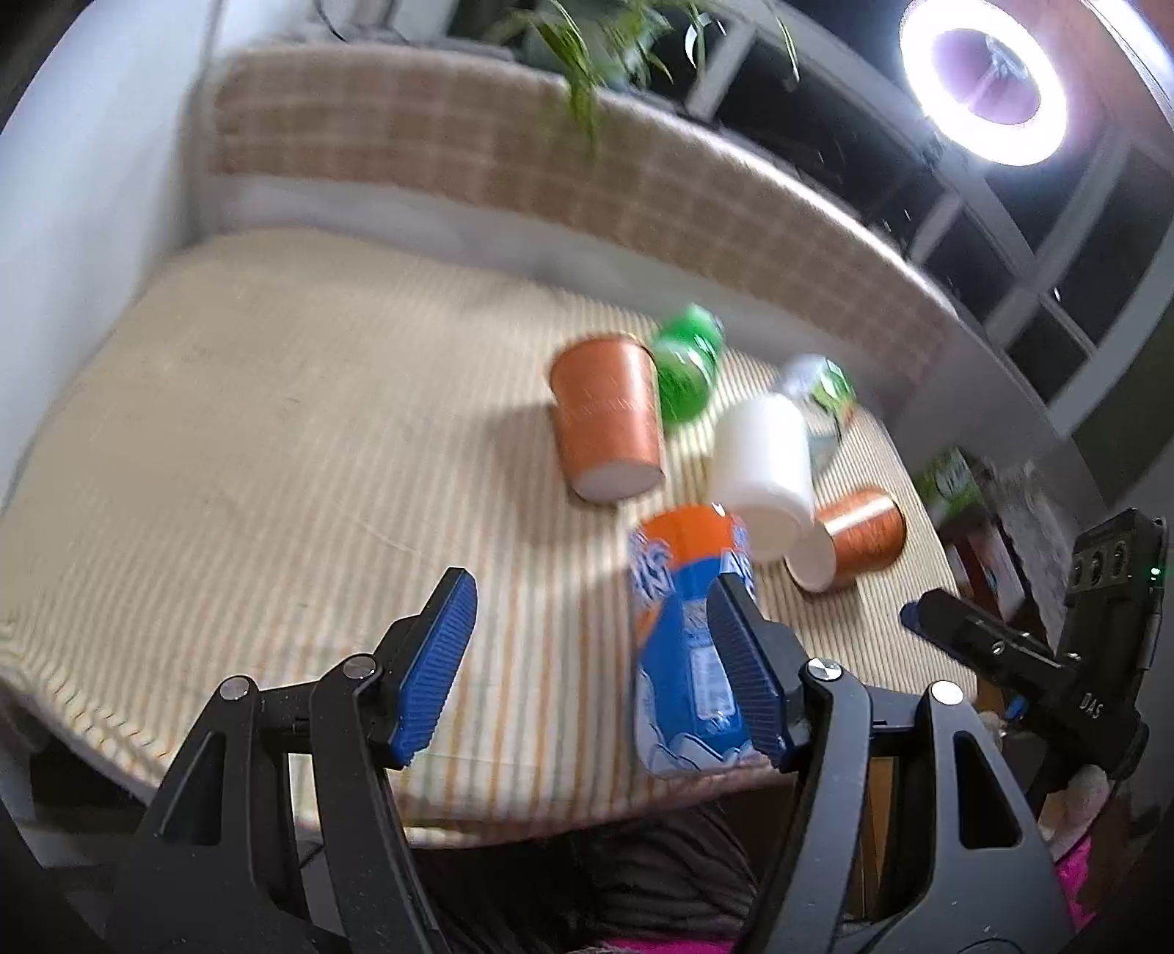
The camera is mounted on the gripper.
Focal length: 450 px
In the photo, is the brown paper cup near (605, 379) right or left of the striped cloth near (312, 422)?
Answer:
Right.
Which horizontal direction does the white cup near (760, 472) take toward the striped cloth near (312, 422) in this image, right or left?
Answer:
Left.
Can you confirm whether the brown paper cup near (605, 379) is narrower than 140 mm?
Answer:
Yes.
